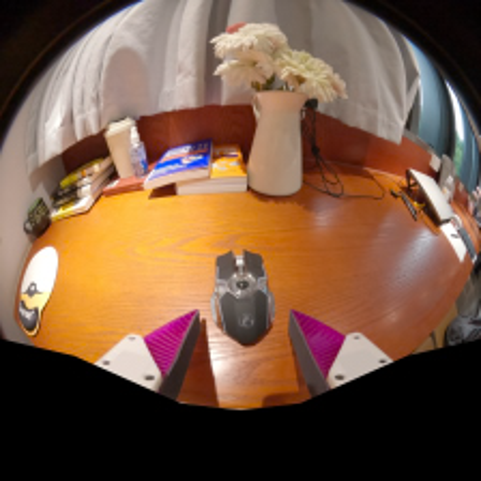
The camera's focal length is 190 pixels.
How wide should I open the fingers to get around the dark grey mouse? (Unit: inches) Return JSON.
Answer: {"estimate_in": 2.4}
